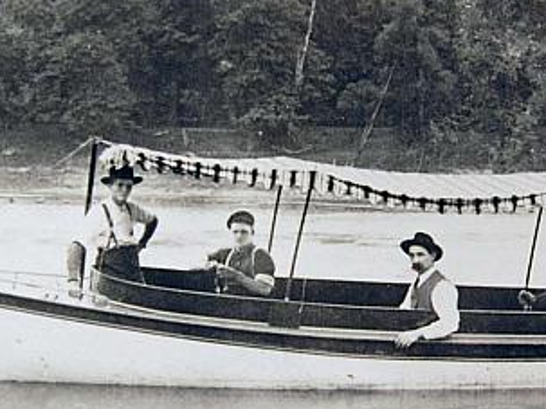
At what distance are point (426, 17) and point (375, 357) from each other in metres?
24.3

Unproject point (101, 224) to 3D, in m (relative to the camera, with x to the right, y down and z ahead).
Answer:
(-1.56, 0.18, 13.01)

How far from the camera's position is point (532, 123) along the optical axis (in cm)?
3459

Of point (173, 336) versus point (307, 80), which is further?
point (307, 80)

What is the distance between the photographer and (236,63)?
119ft

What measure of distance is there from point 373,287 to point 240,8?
23262 millimetres

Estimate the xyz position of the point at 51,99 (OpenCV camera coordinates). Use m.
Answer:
(-5.43, -2.57, 34.82)

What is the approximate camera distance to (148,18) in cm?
3695

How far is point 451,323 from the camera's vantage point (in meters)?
12.6

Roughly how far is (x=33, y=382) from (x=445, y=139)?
23.8 meters

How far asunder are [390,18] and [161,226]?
451 inches

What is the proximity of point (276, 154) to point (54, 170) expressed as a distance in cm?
544

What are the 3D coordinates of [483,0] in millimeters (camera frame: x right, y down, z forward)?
(5619, -5428, 37257)

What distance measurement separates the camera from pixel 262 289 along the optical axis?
13.0 m

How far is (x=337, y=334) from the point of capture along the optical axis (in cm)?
1269

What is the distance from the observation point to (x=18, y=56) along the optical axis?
1401 inches

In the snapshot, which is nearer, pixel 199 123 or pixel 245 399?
pixel 245 399

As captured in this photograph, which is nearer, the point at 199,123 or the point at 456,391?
the point at 456,391

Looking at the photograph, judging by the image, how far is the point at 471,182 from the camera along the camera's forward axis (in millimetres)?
13698

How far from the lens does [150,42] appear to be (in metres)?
37.3

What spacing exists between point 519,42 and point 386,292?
79.3 feet
